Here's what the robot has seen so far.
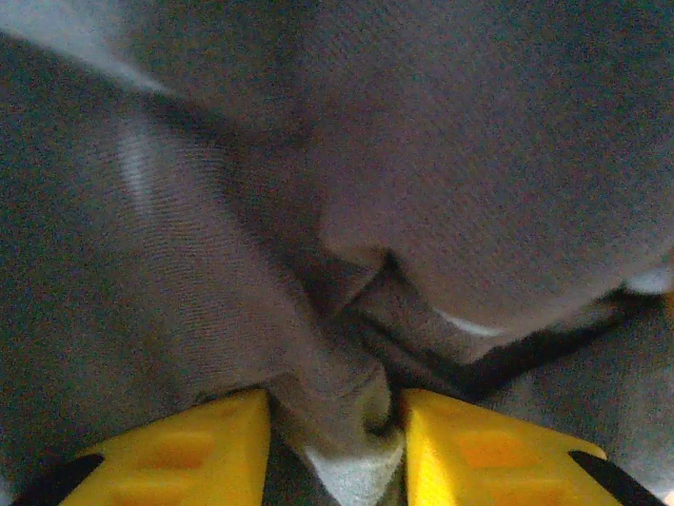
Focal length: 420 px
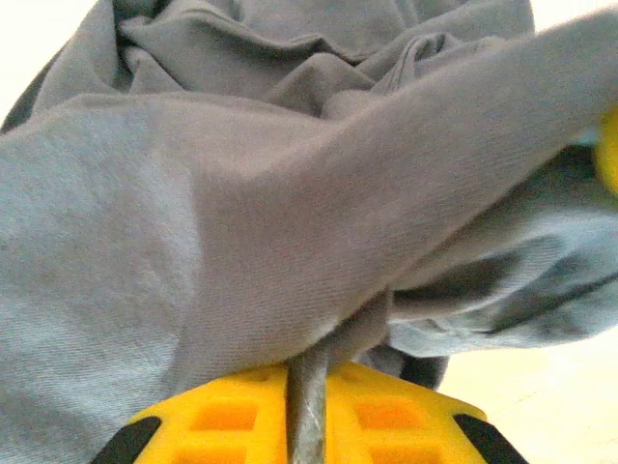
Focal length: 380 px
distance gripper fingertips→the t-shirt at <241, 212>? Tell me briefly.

About 4 centimeters straight-line.

